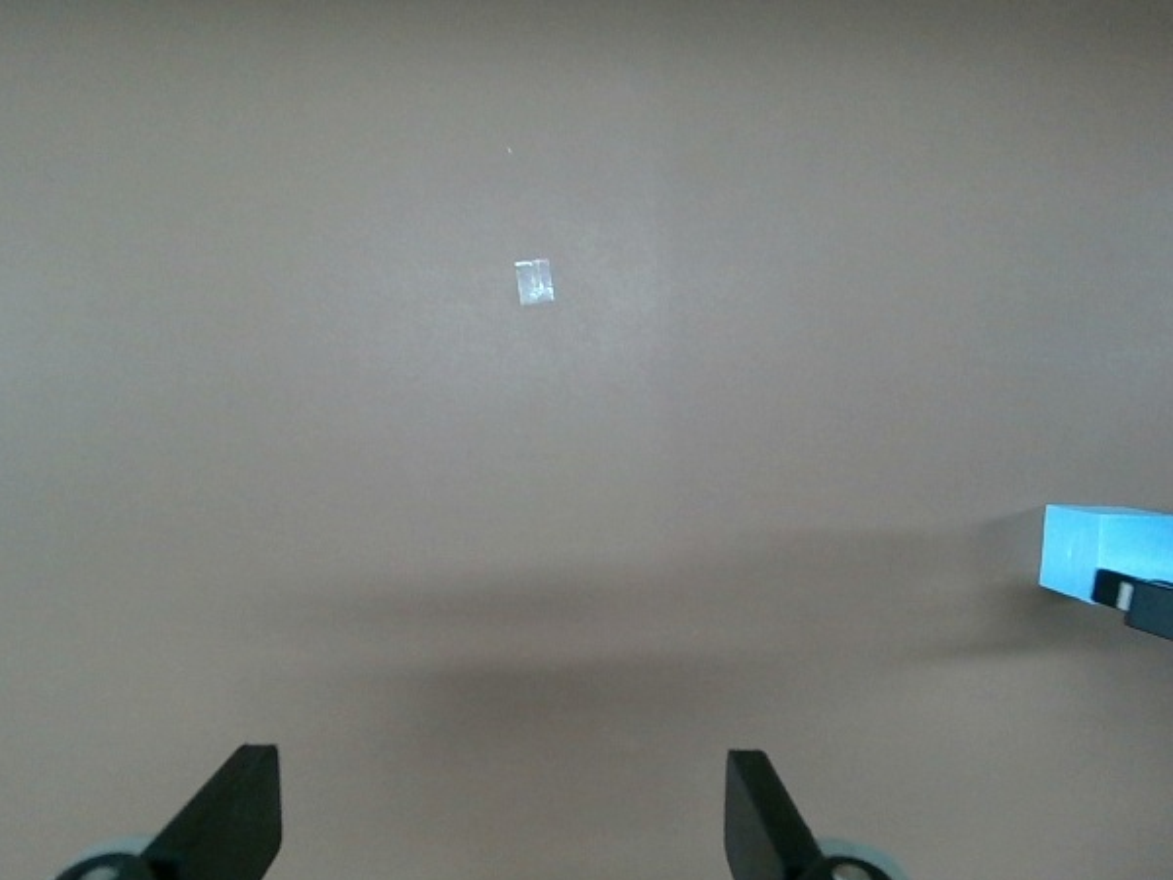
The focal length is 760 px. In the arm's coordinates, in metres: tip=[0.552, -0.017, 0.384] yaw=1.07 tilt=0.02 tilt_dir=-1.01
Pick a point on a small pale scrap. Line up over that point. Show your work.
Small pale scrap: at (532, 272)
Going straight down, the gripper lands at: (545, 505)
Offset right in the picture: about -0.006 m
Offset up in the picture: about 0.168 m
Picture right, in the arm's axes = (cos(yaw), sin(yaw)) = (cos(1.07), sin(1.07)) = (0.480, 0.877)
Picture up, in the arm's axes = (-sin(yaw), cos(yaw)) = (-0.877, 0.480)
Move = offset right * picture right + offset up * picture up = -0.006 * (0.480, 0.877) + 0.168 * (-0.877, 0.480) = (-0.150, 0.075) m
New position = tip + move = (0.552, -0.017) + (-0.150, 0.075) = (0.402, 0.058) m
Distance to move = sqrt((-0.150)^2 + 0.075^2) = 0.168 m
Lined up before moving (within 0.02 m)? 0.168 >= 0.02, so no
